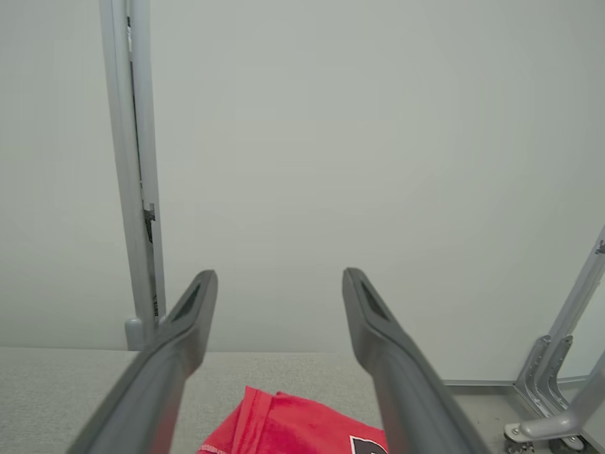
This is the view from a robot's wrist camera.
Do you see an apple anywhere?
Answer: Nope
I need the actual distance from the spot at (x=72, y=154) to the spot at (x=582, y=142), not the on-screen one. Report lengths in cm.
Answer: 96.6cm
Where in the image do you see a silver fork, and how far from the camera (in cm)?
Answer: I don't see any silver fork in this image.
